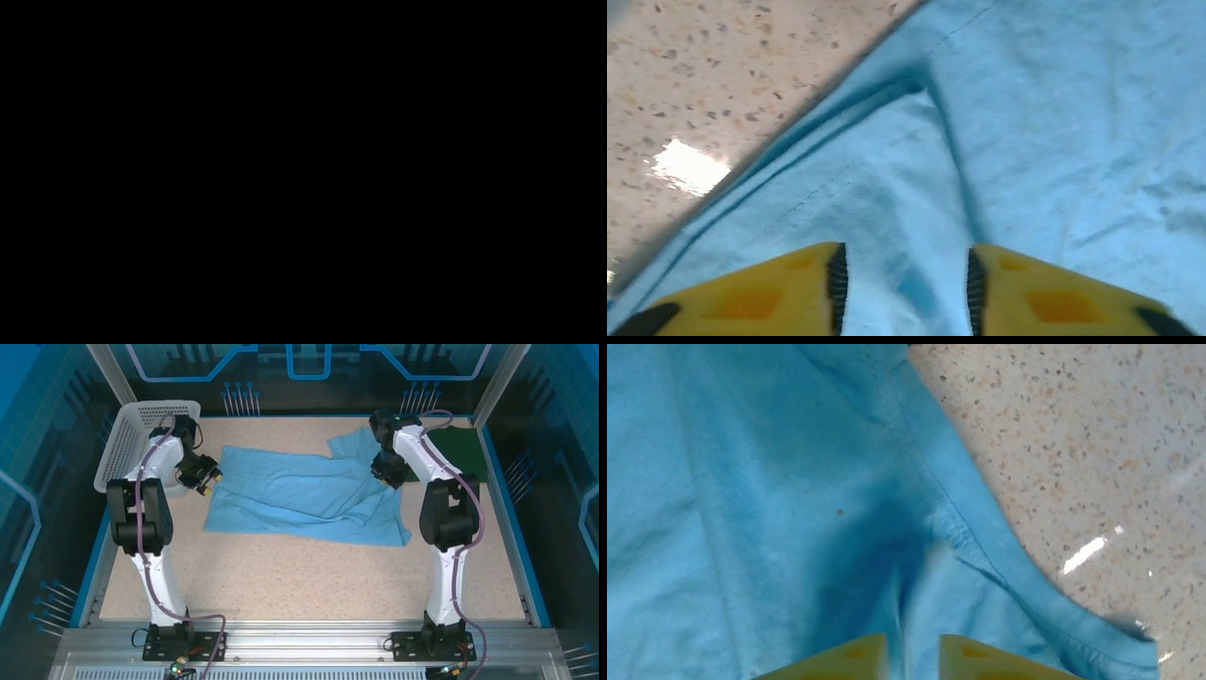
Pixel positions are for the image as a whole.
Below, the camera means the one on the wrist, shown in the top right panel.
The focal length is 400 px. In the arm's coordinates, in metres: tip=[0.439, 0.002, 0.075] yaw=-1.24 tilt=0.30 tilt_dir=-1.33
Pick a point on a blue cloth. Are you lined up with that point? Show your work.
Blue cloth: at (1055, 75)
Spot straight below the gripper: (856, 131)
Error right in the picture: about 0.079 m
Error up in the picture: about 0.013 m
Picture right, in the arm's axes = (cos(yaw), sin(yaw)) = (cos(-1.24), sin(-1.24)) = (0.325, -0.946)
Picture up, in the arm's axes = (-sin(yaw), cos(yaw)) = (0.946, 0.325)
Move = error right * picture right + error up * picture up = 0.079 * (0.325, -0.946) + 0.013 * (0.946, 0.325) = (0.038, -0.071) m
Target = tip + move = (0.439, 0.002) + (0.038, -0.071) = (0.477, -0.069) m
Length of the move = sqrt(0.038^2 + (-0.071)^2) = 0.081 m
Lined up (within 0.02 m)? 0.081 >= 0.02, so no
